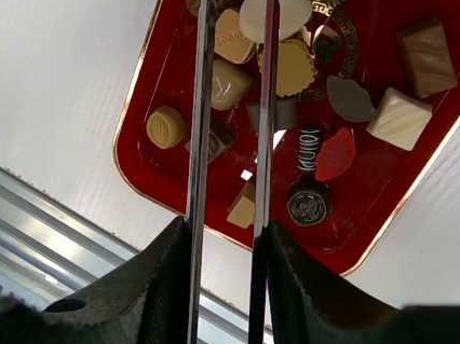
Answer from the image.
[request] Give me the depth of the chocolate @ (422,41). Round it.
[reply] 20 centimetres
[request] The chocolate @ (422,41): how long? Round it.
[reply] 3 centimetres
